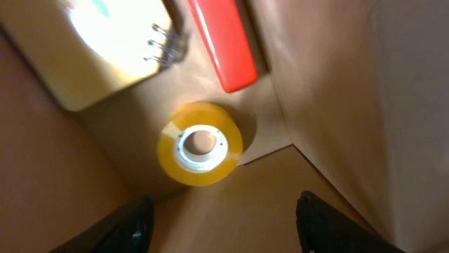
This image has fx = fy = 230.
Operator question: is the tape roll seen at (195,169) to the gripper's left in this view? Yes
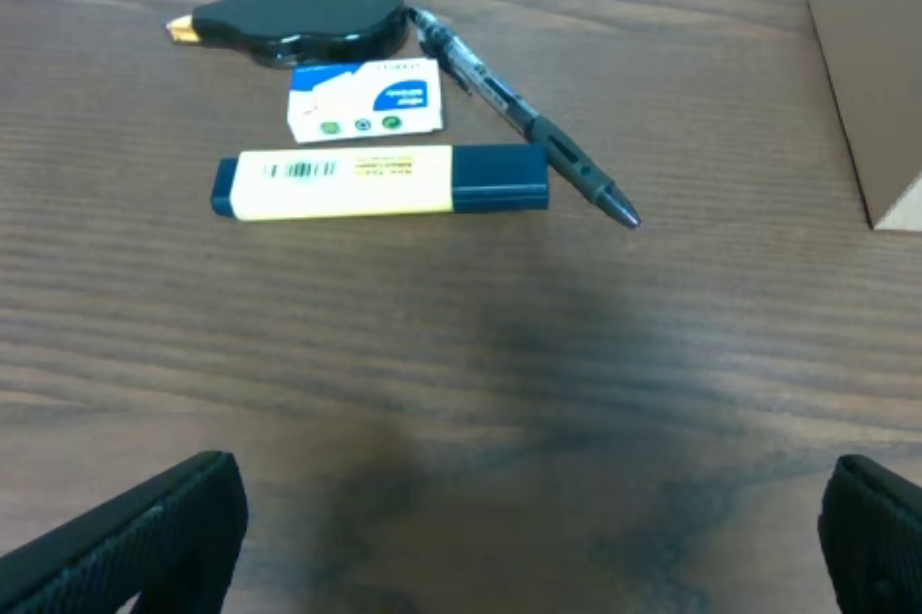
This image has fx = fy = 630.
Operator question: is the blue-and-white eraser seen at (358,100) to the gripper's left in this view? Yes
